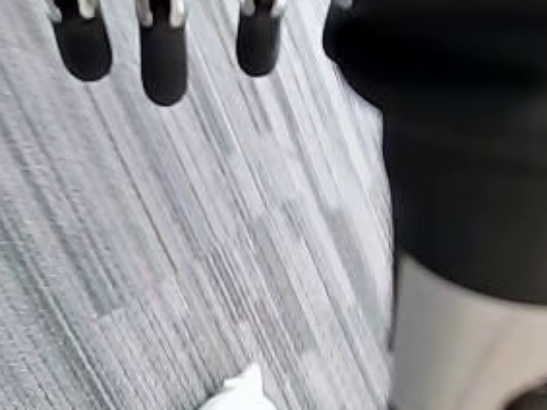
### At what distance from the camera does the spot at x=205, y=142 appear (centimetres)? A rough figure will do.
70cm

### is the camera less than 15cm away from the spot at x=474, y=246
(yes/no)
yes

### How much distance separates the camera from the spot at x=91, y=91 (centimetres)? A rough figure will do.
61cm

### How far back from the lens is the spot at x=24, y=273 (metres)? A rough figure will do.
0.58m

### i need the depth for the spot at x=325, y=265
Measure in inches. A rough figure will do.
32in

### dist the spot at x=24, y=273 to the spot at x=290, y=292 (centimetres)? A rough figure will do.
35cm

